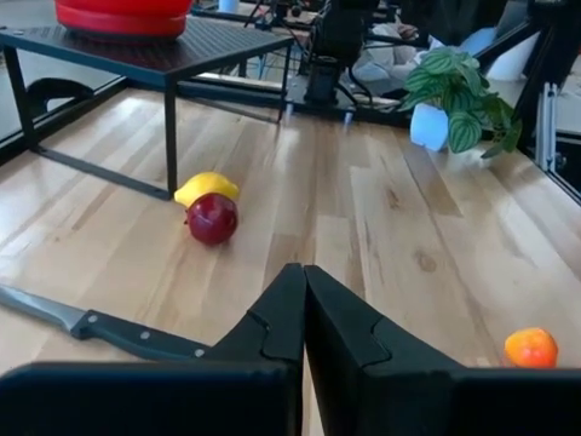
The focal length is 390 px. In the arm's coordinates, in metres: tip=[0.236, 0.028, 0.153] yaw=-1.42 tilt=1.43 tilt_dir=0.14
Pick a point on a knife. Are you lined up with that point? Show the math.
Knife: at (144, 340)
Spot straight below the gripper: below the picture
Gap right in the picture ≈ -0.079 m
Gap up in the picture ≈ 0.104 m
Picture right, in the arm's axes = (cos(yaw), sin(yaw)) = (cos(-1.42), sin(-1.42)) = (0.150, -0.989)
Picture up, in the arm's axes = (-sin(yaw), cos(yaw)) = (0.989, 0.150)
Move = gap right × picture right + gap up × picture up = -0.079 × (0.150, -0.989) + 0.104 × (0.989, 0.150) = (0.091, 0.094) m
New position = tip + move = (0.236, 0.028) + (0.091, 0.094) = (0.327, 0.122) m
Length of the move = √(0.091² + 0.094²) = 0.131 m
Lined up (within 0.02 m)? 0.131 ≥ 0.02, so no
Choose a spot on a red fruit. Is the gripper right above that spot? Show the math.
Red fruit: at (211, 213)
Spot straight below the gripper: below the picture
Gap right in the picture ≈ -0.052 m
Gap up in the picture ≈ 0.229 m
Picture right, in the arm's axes = (cos(yaw), sin(yaw)) = (cos(-1.42), sin(-1.42)) = (0.150, -0.989)
Picture up, in the arm's axes = (-sin(yaw), cos(yaw)) = (0.989, 0.150)
Move = gap right × picture right + gap up × picture up = -0.052 × (0.150, -0.989) + 0.229 × (0.989, 0.150) = (0.219, 0.086) m
New position = tip + move = (0.236, 0.028) + (0.219, 0.086) = (0.455, 0.114) m
Length of the move = √(0.219² + 0.086²) = 0.235 m
Lined up (within 0.02 m)? 0.235 ≥ 0.02, so no
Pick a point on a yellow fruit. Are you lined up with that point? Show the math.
Yellow fruit: at (208, 182)
Spot straight below the gripper: below the picture
Gap right in the picture ≈ -0.062 m
Gap up in the picture ≈ 0.285 m
Picture right, in the arm's axes = (cos(yaw), sin(yaw)) = (cos(-1.42), sin(-1.42)) = (0.150, -0.989)
Picture up, in the arm's axes = (-sin(yaw), cos(yaw)) = (0.989, 0.150)
Move = gap right × picture right + gap up × picture up = -0.062 × (0.150, -0.989) + 0.285 × (0.989, 0.150) = (0.273, 0.104) m
New position = tip + move = (0.236, 0.028) + (0.273, 0.104) = (0.509, 0.132) m
Length of the move = √(0.273² + 0.104²) = 0.292 m
Lined up (within 0.02 m)? 0.292 ≥ 0.02, so no
